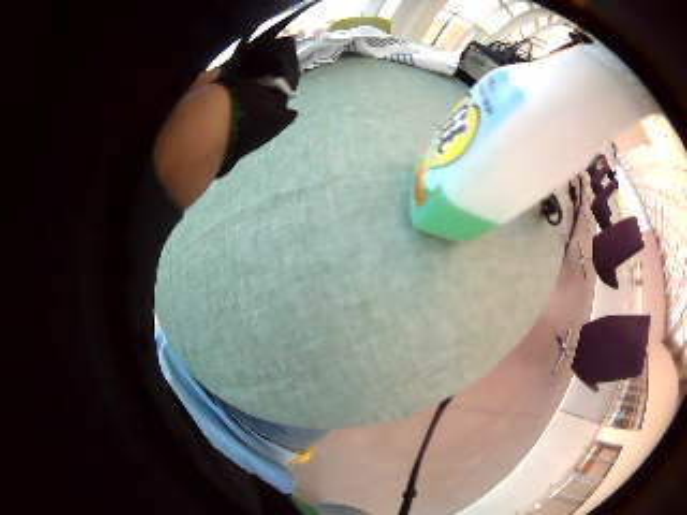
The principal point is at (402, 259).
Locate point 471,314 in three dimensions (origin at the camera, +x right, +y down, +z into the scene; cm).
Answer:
(5.2, 4.2, 12.4)

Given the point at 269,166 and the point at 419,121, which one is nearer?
the point at 269,166

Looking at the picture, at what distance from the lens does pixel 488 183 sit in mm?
63

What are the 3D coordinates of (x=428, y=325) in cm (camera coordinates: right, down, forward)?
(1.8, 4.5, 11.6)

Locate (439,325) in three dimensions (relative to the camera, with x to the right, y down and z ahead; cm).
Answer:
(2.6, 4.6, 11.8)

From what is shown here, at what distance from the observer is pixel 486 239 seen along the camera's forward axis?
0.139 meters

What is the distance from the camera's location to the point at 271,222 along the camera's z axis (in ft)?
0.340

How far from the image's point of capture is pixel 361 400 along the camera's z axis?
0.095 m

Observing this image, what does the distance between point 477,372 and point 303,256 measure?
0.160m

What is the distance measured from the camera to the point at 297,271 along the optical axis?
103 millimetres

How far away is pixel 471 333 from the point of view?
0.399 ft

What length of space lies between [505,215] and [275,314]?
150mm

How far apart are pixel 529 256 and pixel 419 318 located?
12.7 centimetres

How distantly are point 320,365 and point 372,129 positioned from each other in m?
0.200

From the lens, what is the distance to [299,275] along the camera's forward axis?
10.3 centimetres

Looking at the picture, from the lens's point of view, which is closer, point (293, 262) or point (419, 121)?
point (293, 262)

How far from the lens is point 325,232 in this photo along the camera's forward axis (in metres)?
0.111

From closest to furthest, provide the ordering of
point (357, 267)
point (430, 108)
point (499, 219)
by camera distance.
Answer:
point (499, 219)
point (357, 267)
point (430, 108)

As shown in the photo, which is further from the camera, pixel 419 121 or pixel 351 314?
pixel 419 121

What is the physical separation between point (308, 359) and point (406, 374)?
6.8cm

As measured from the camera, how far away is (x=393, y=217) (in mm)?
124

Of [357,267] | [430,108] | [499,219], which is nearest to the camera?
[499,219]

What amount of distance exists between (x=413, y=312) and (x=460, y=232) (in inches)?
2.37
